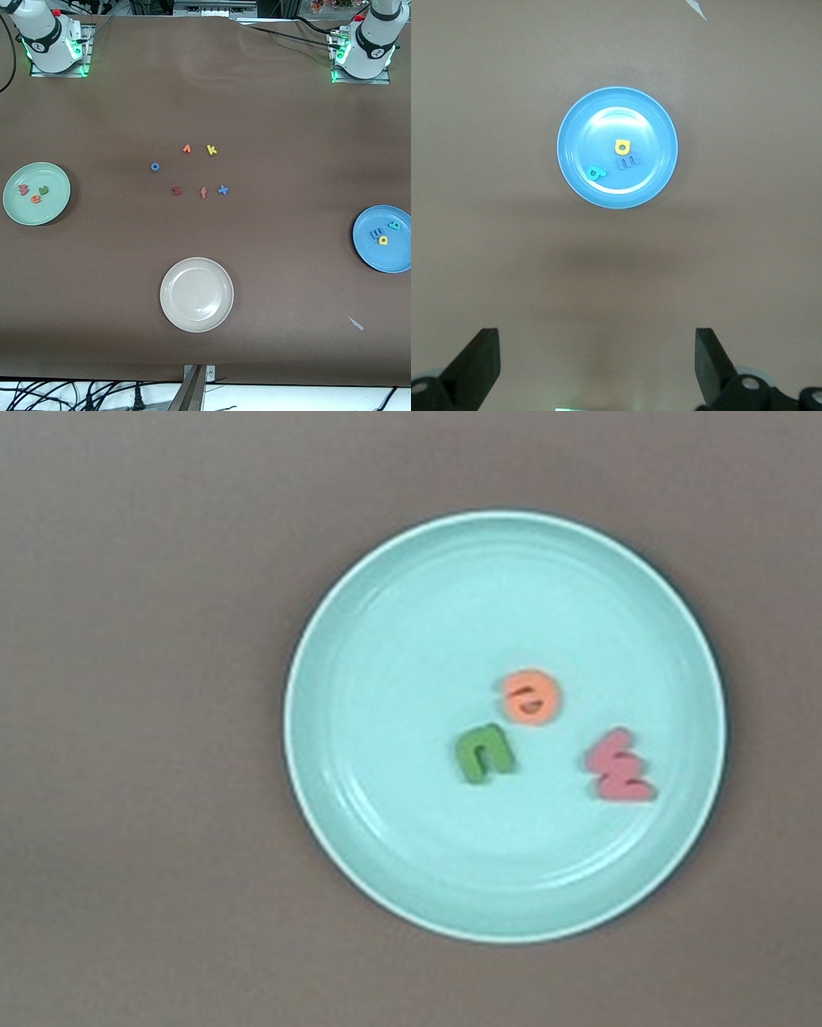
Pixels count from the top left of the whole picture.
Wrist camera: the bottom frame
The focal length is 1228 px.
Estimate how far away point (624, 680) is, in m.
0.561
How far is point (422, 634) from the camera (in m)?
0.564
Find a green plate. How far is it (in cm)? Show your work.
Position in the image: (390, 642)
Endpoints: (286, 728), (728, 728)
Size in the image = 728 - 286 = 442 px
Real size ~ 20.1 cm
Distance from the camera = focal length * real size / size in the image = 1228 * 20.1 / 442 = 55.8 cm
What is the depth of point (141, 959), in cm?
60.6
